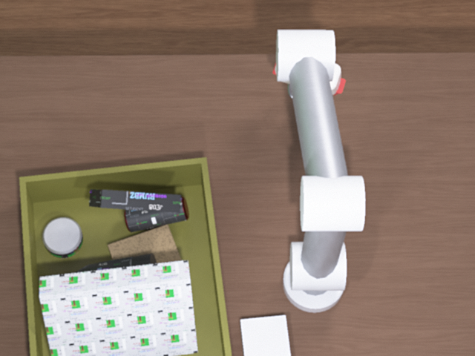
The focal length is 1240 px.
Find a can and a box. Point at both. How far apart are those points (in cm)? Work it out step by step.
Can: at (154, 217), depth: about 265.9 cm
Box: at (120, 311), depth: about 243.8 cm
Offset across the image: about 18.6 cm
Depth offset = 265.9 - 243.8 = 22.1 cm
Distance = sqrt(offset across the image^2 + depth offset^2) = sqrt(18.6^2 + 22.1^2) = 28.9 cm
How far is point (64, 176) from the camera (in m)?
2.640
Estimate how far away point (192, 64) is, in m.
2.890
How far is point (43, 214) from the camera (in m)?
2.730
